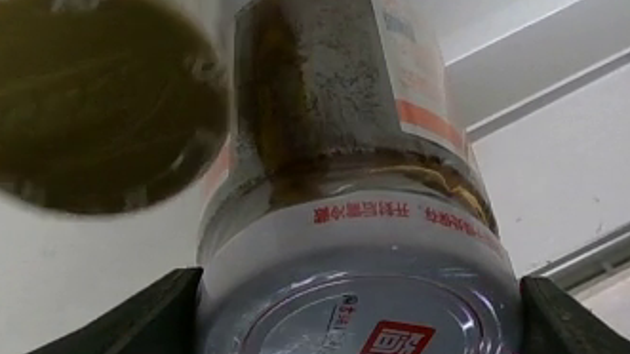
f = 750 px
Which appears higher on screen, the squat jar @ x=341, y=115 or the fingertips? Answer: the squat jar @ x=341, y=115
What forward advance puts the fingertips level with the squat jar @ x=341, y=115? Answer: ~2.1 centimetres
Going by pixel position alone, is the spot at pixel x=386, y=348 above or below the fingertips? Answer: below
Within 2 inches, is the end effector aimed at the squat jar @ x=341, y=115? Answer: yes
